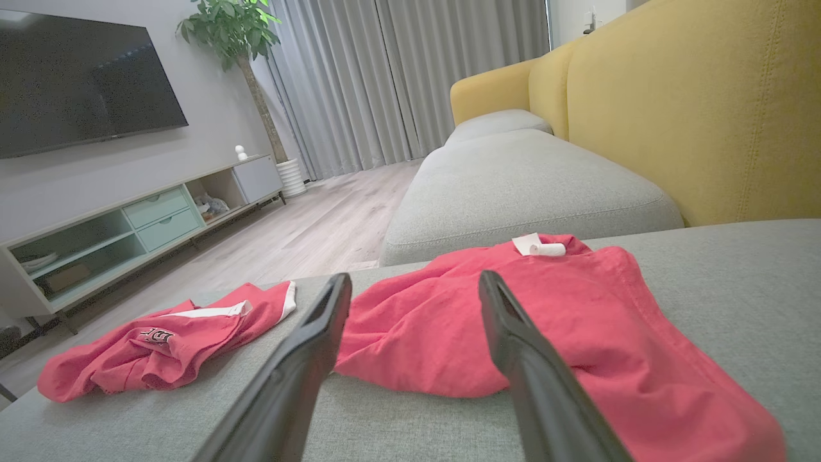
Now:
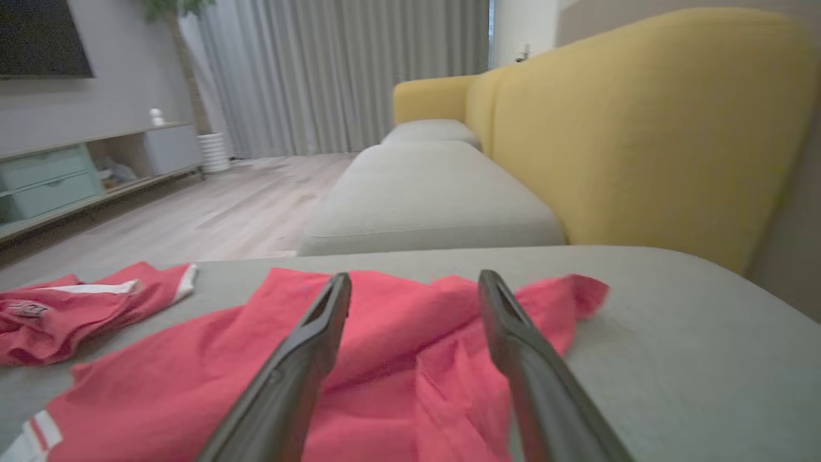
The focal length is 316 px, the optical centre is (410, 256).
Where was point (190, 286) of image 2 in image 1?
[293, 303]
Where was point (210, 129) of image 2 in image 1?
[286, 157]
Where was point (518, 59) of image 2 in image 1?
[586, 31]
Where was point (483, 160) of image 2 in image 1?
[562, 144]
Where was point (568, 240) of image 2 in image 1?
[687, 221]
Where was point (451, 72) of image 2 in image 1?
[508, 63]
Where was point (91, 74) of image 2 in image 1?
[186, 123]
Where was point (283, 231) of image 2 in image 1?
[359, 243]
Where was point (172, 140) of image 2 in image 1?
[255, 172]
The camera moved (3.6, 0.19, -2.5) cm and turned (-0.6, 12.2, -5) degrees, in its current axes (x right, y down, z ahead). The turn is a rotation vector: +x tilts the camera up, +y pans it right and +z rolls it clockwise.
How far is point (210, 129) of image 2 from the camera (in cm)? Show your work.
In image 1: (286, 157)
Lens distortion: small
With the camera's turn undone = (286, 157) rotated by (0.6, -12.2, 5) degrees = (210, 127)
Shift in y = 127 - 129 = -2 px, too small to triangulate
Depth by eye ≈ 303.6 cm
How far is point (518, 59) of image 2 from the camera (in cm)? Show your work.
In image 1: (586, 31)
Lens distortion: small
With the camera's turn undone = (586, 31) rotated by (0.6, -12.2, 5) degrees = (524, 59)
Shift in x = 524 - 518 = 6 px, too small to triangulate
Depth by eye ≈ 205.3 cm
